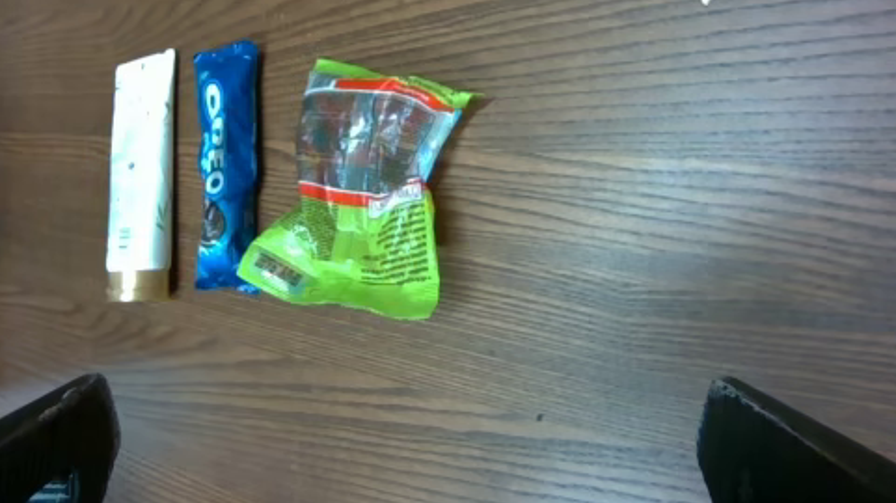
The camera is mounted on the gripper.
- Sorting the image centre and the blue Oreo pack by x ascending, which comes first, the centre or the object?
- the object
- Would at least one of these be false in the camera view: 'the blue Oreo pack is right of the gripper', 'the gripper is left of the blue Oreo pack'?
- yes
